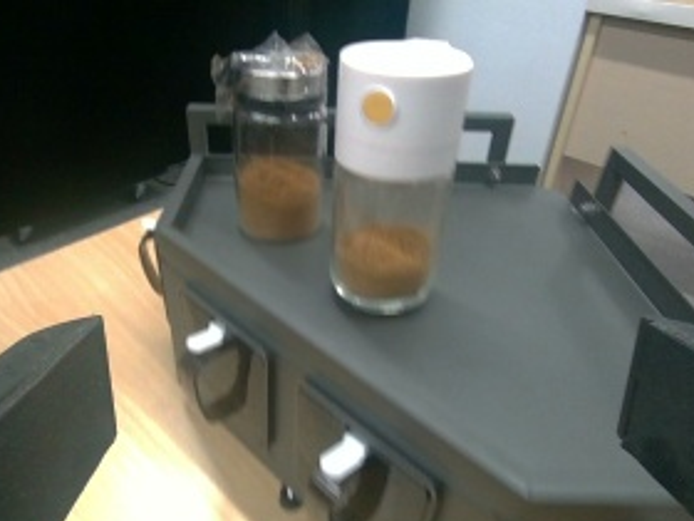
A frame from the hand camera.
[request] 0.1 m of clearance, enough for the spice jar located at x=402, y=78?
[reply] yes
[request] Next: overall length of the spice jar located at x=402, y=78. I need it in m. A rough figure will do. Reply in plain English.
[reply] It's 0.14 m long.
